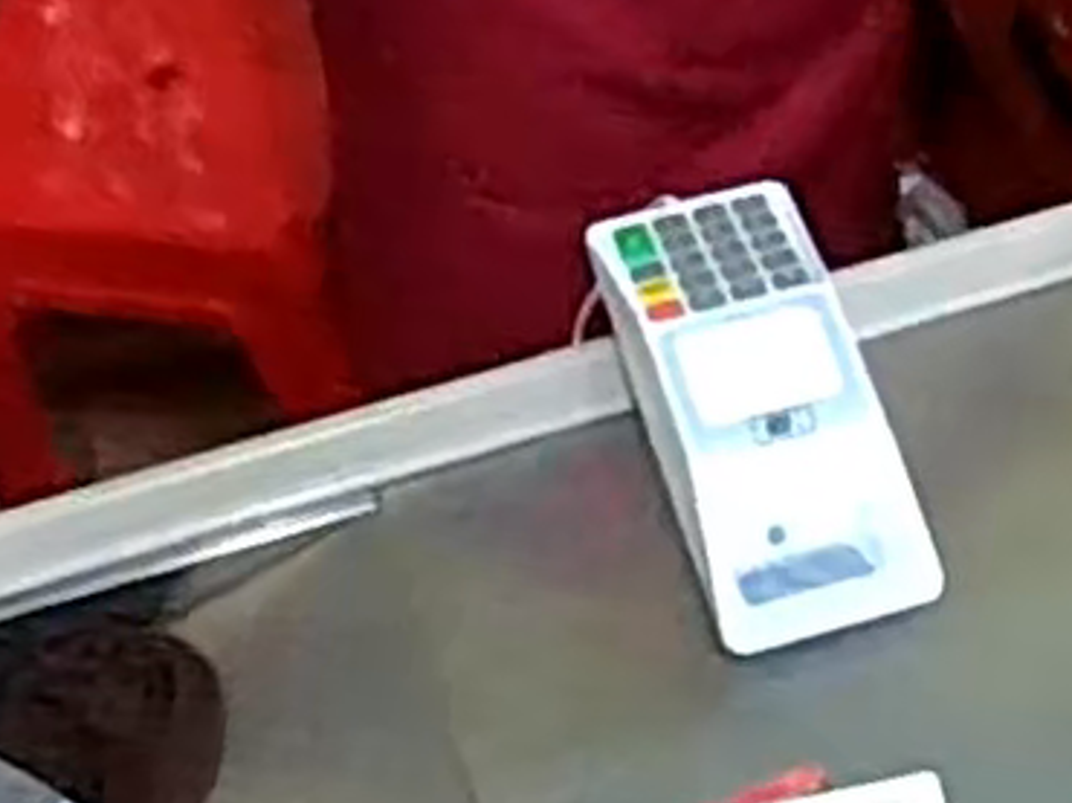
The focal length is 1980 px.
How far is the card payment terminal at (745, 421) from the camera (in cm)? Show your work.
Endpoints: (682, 200), (838, 636)
Real size ≈ 16.9 cm
Apparent size = √((838 - 682)² + (636 - 200)²) = 463 px
Distance = focal length · real size / apparent size = 1980 · 16.9 / 463 = 72.3 cm
